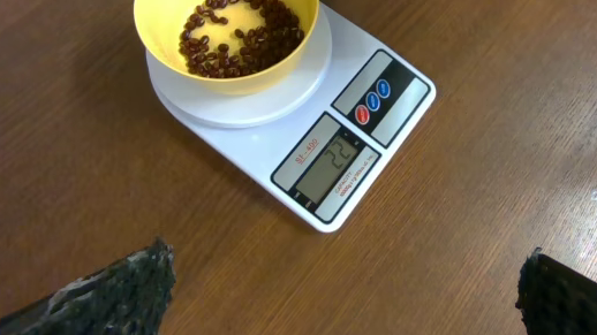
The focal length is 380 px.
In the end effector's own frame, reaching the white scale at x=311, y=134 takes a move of 30mm left, 51mm down and 188mm forward.
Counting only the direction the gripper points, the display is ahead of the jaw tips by 167mm.
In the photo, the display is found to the left of the gripper.
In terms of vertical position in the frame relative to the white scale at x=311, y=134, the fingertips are further down.
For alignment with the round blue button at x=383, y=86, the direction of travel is right.
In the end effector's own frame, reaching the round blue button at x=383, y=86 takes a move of 26mm right, 24mm down and 223mm forward.
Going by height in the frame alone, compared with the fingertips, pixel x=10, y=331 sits lower.
